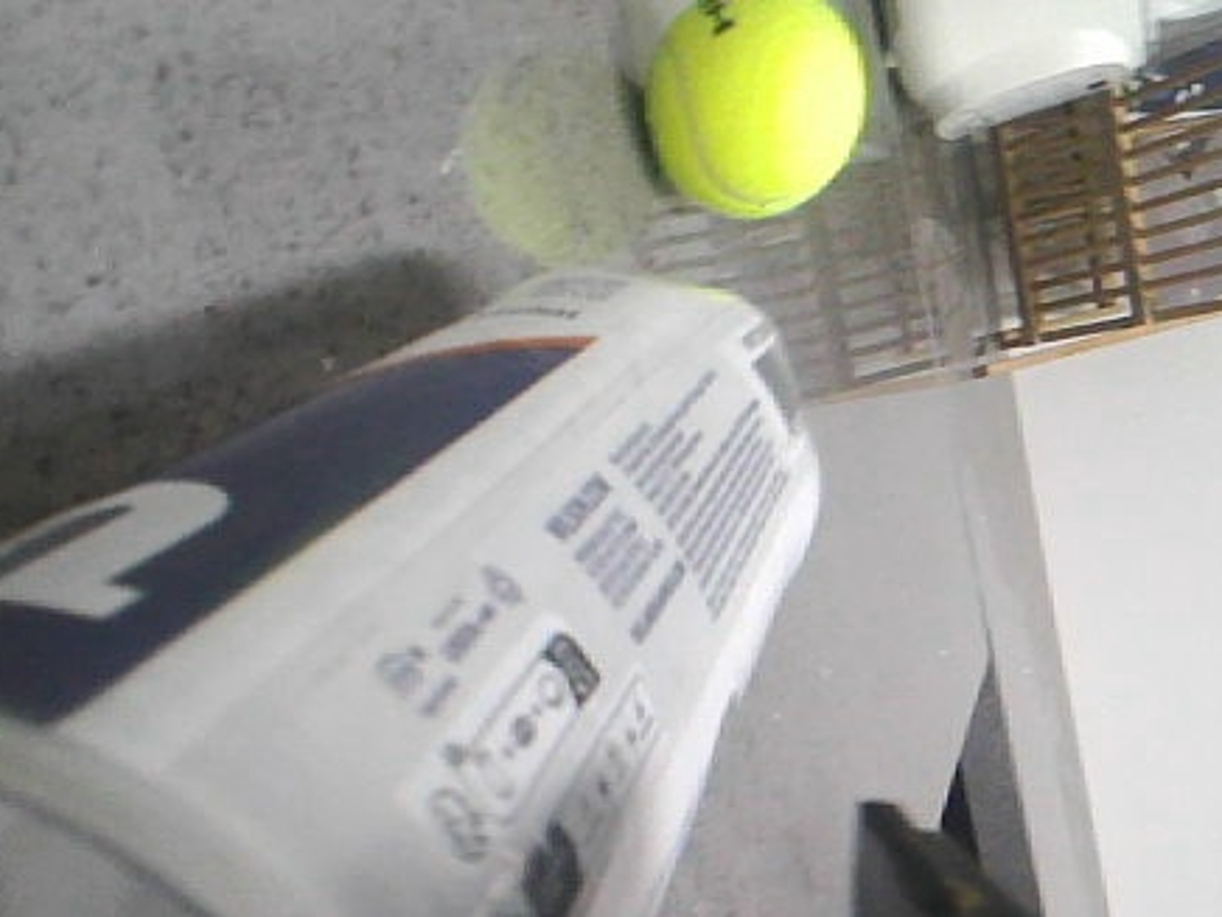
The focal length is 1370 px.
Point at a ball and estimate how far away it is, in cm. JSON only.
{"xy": [755, 82], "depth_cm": 38.8}
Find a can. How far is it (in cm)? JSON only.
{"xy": [245, 811], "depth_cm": 9.2}
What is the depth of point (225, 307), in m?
0.207
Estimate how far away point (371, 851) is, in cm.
9.9
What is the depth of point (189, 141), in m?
0.204
